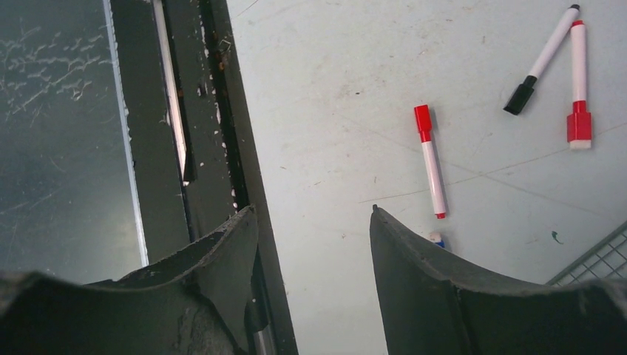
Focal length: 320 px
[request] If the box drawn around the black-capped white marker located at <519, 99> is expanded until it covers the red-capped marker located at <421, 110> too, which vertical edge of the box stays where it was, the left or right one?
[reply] right
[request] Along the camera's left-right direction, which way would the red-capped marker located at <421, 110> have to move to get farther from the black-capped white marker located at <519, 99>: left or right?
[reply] left
